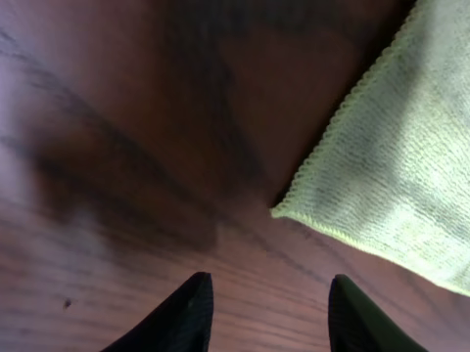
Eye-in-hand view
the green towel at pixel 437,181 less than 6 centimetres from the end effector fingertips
No.
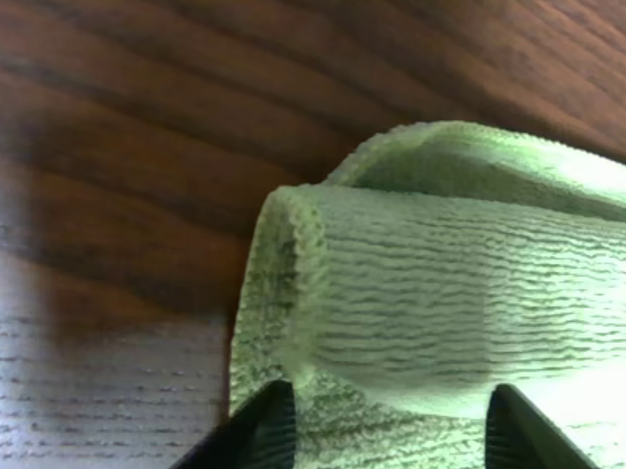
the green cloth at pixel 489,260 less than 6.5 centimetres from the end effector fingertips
Yes.
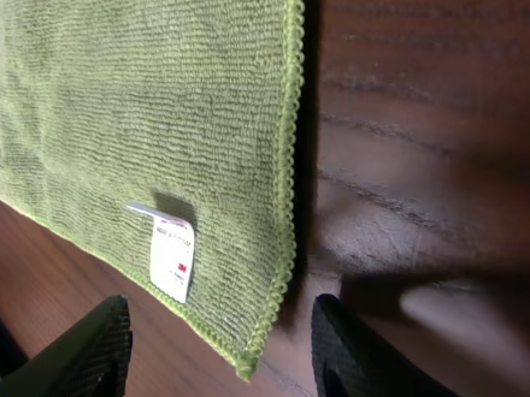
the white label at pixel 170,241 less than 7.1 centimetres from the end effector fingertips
Yes.
